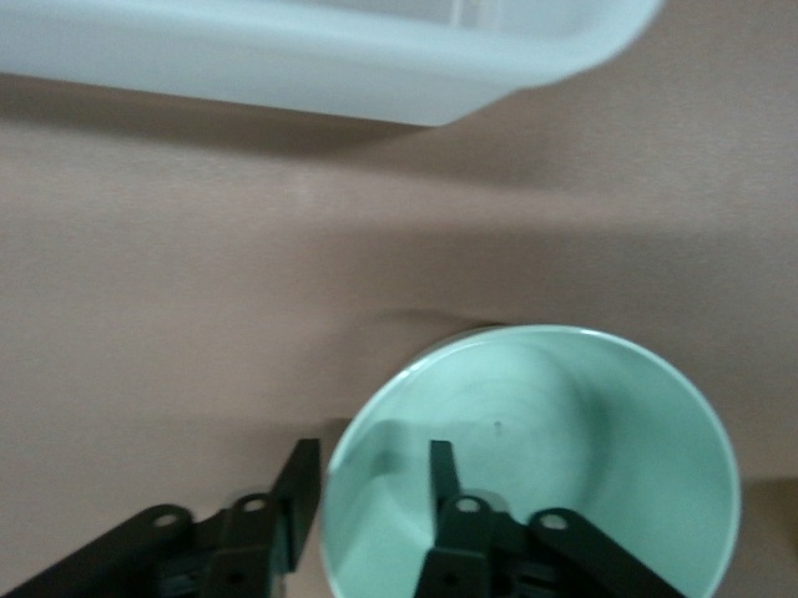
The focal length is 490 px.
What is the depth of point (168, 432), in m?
0.176
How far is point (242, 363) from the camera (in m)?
0.172
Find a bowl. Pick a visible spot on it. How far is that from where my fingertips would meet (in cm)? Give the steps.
Where the fingertips would meet: at (372, 486), depth ~ 16.4 cm
Bowl: at (561, 449), depth ~ 18.2 cm
Ahead = object depth - fingertip depth = 18.2 - 16.4 = 1.8 cm
Right of the fingertips ~ 7.0 cm
Down from the fingertips ~ -0.8 cm
Total distance = sqrt(ahead**2 + right**2 + down**2) = sqrt(1.8**2 + 7.0**2 + (-0.8)**2) = 7.3 cm
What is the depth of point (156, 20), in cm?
6.1
